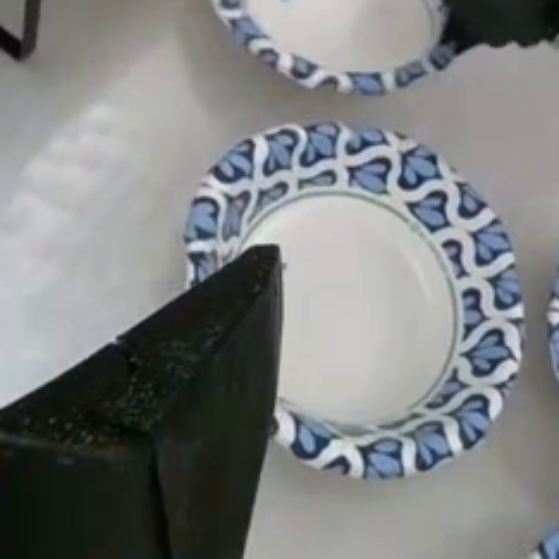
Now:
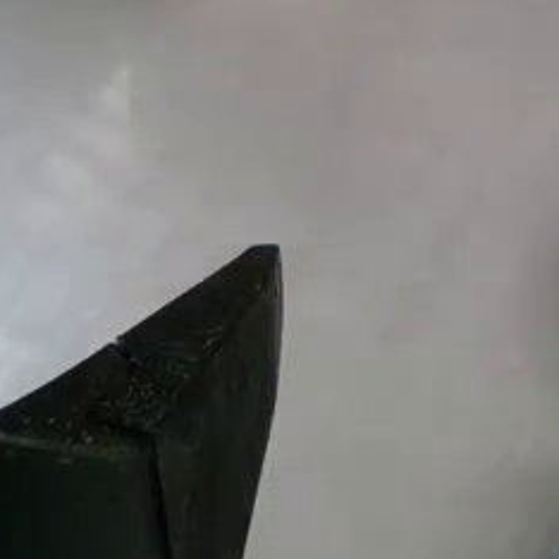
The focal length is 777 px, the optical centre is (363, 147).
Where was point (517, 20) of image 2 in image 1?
[437, 82]
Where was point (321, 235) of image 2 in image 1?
hidden
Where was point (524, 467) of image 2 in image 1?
[467, 532]
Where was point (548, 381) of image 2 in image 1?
[486, 441]
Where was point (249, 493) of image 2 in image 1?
on the gripper
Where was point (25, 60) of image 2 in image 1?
out of view
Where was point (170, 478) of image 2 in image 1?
on the gripper
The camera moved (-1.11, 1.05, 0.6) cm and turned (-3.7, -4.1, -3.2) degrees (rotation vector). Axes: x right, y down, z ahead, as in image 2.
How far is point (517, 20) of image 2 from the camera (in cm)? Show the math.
Same point in image 1: (437, 82)
Lens distortion: small
With the camera's turn undone = (437, 82) rotated by (3.7, 4.1, 3.2) degrees = (499, 36)
Disparity in x = 499 − 517 = -18 px
Pixels from centre = 499 − 363 = 136 px
Depth = (focal length × move right − pixels from centre × move ahead) / disparity = (777 × (-1.11) − 136 × 0.6) / (-18) = (-862.47 − 81.6) / (-18) = -944.07 / (-18) = 52.4 cm
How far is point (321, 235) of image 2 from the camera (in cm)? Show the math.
Same point in image 1: hidden, so can't triangulate
Depth by eye ≈ 40.2 cm
